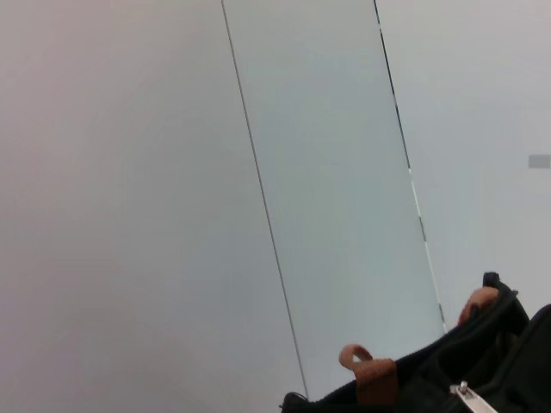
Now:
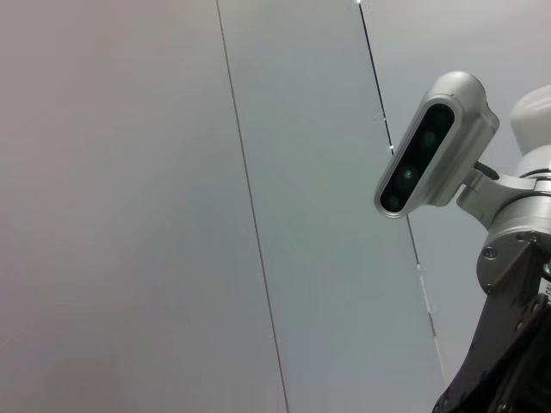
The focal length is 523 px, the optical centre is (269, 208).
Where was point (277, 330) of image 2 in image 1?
[276, 239]
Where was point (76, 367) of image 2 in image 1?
[78, 283]
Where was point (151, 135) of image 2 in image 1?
[133, 34]
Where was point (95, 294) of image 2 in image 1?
[91, 208]
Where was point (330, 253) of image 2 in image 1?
[324, 160]
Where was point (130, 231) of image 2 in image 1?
[120, 140]
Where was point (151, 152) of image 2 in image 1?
[135, 54]
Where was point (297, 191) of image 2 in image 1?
[290, 96]
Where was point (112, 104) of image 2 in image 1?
out of view
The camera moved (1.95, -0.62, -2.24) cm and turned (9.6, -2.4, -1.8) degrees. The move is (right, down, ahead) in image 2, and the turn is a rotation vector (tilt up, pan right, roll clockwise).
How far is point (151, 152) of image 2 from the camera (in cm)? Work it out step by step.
In image 1: (135, 54)
Lens distortion: small
Corrected for the turn = (135, 54) rotated by (-9.6, 2.4, 1.8) degrees = (166, 143)
Disparity in x = 166 - 151 = 15 px
Pixels from centre = 166 - 269 = -103 px
Depth = (focal length · move right - pixels from centre · move ahead) / disparity = (523 · 1.95 - (-103) · (-2.24)) / 15 = (1019.85 - 230.72) / 15 = 789.13 / 15 = 52.6 cm
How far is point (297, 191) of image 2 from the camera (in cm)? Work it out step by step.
In image 1: (290, 96)
Lens distortion: small
Corrected for the turn = (290, 96) rotated by (-9.6, 2.4, 1.8) degrees = (313, 186)
Disparity in x = 313 - 297 = 16 px
Pixels from centre = 313 - 269 = 44 px
Depth = (focal length · move right - pixels from centre · move ahead) / disparity = (523 · 1.95 - 44 · (-2.24)) / 16 = (1019.85 - (-98.56)) / 16 = 1118.41 / 16 = 69.9 cm
